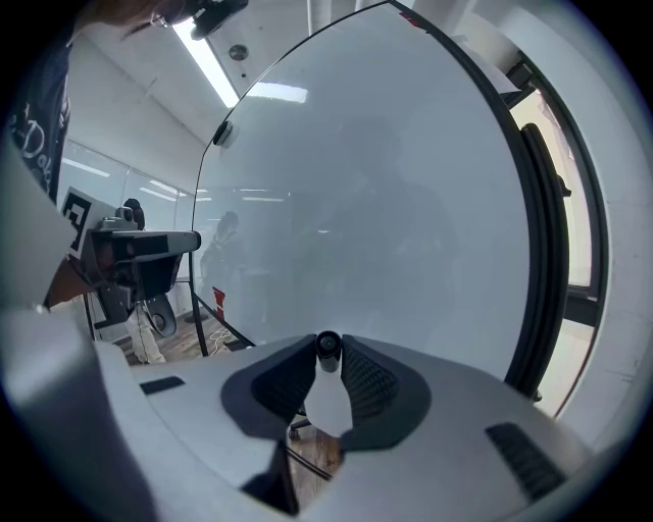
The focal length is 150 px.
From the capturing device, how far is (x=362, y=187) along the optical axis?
0.511 ft

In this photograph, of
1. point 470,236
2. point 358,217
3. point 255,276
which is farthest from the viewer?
point 255,276

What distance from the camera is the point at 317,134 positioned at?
18.7cm

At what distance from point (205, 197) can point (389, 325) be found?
80.8 centimetres

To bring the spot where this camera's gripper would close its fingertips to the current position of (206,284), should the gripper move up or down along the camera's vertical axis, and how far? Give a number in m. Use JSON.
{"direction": "down", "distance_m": 0.044}

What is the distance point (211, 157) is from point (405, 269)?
0.92 m

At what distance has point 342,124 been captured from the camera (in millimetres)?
165

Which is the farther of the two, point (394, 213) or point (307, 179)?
point (307, 179)

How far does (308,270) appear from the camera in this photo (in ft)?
0.67

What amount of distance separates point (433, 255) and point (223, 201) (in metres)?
0.52

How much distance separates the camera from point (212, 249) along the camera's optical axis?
45.6 centimetres

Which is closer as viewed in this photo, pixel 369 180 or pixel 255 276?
pixel 369 180

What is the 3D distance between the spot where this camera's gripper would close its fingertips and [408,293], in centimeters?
9.0

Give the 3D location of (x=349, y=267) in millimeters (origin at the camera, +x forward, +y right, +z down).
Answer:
(169, 23, 8)

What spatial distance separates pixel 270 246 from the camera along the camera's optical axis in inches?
9.86

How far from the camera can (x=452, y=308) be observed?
0.11 meters

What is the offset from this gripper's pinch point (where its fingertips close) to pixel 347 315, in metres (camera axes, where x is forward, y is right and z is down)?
(0.065, 0.029, 0.011)

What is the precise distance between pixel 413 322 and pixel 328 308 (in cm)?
10.0

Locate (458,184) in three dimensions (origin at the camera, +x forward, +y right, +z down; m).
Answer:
(0.103, 0.114, -0.068)

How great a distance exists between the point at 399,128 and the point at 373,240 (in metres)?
0.13

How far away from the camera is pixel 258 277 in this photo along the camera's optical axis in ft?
0.91

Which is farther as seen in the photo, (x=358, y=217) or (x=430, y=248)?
(x=358, y=217)

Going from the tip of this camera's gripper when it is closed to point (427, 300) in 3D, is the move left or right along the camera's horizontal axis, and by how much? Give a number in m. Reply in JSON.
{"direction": "right", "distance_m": 0.097}

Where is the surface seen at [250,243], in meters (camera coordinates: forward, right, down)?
(0.292, -0.159, -0.036)

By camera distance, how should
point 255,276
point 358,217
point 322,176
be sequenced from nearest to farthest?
point 358,217 < point 322,176 < point 255,276

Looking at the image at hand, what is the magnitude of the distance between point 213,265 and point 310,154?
0.47m

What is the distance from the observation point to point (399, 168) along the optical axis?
0.13 metres
